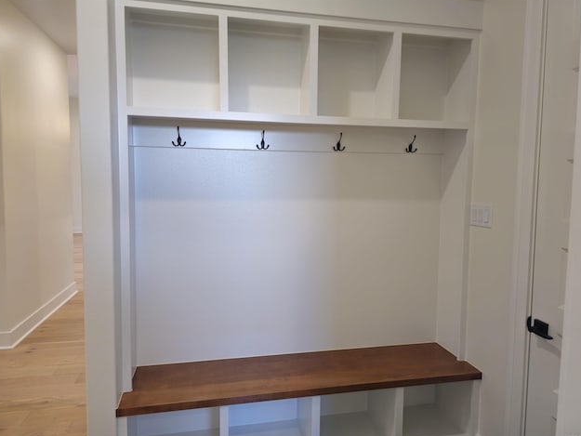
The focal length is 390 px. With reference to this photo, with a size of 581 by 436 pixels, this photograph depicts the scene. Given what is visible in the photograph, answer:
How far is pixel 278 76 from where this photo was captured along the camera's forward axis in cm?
203

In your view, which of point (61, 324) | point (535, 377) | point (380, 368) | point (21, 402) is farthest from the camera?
point (61, 324)

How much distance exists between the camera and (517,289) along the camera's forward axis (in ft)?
5.59

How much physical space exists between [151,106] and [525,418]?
2.26 meters

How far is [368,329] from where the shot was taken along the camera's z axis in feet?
7.39

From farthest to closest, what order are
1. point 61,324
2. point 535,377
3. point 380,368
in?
1. point 61,324
2. point 380,368
3. point 535,377

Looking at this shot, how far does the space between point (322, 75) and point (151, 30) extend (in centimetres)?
88

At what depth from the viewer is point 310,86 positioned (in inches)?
72.6

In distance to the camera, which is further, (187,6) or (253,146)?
(253,146)

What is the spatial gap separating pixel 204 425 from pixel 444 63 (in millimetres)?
2404

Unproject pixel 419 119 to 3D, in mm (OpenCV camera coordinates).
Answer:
(731, -557, 2182)

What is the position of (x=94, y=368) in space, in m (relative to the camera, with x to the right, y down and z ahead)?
(-0.81, 0.62, 1.60)

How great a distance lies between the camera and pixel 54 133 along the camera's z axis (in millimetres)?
3951

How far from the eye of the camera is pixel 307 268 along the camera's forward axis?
216 centimetres

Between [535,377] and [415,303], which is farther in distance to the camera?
[415,303]

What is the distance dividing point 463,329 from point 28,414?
2.53 m

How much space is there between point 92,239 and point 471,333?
1887 mm

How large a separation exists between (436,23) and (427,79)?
1.09 ft

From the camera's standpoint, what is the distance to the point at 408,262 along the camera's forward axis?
7.42 ft

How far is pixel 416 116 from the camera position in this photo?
219cm

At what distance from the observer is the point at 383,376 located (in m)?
1.91

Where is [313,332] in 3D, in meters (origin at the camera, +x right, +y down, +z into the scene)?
(0.13, 0.65, 2.19)

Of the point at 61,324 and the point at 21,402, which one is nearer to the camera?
the point at 21,402
